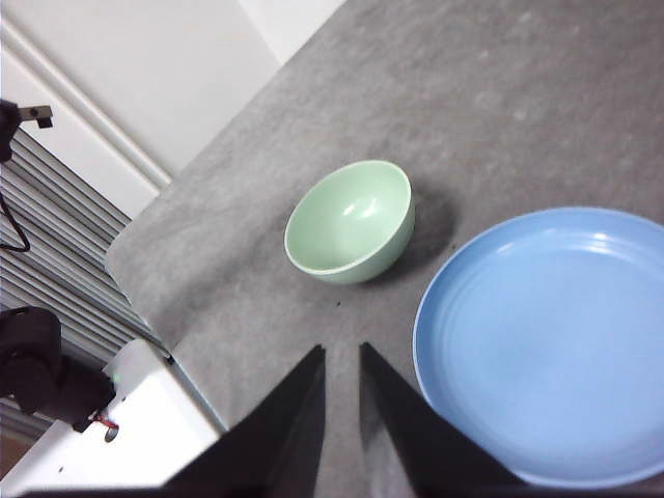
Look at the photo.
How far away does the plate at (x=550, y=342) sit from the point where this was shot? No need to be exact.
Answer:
About 33cm.
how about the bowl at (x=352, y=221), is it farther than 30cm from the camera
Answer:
Yes.
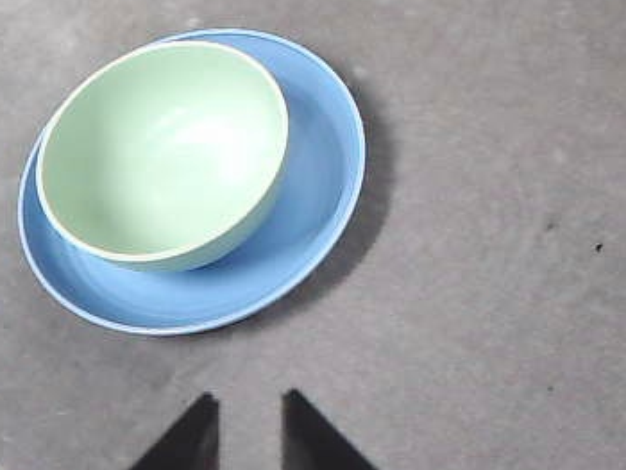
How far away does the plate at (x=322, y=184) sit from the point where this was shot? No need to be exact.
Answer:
About 44cm.
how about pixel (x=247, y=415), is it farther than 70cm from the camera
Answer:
No.
